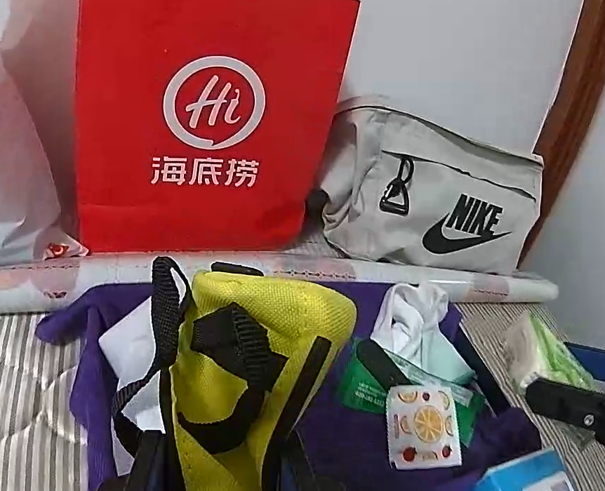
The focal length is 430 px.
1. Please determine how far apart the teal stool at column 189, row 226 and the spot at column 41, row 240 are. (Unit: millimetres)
The camera can't see the teal stool from here.
2. Now find how far the spot at column 558, row 346 is from the yellow strap pouch at column 248, row 379. (Unit: millimetres)
193 millimeters
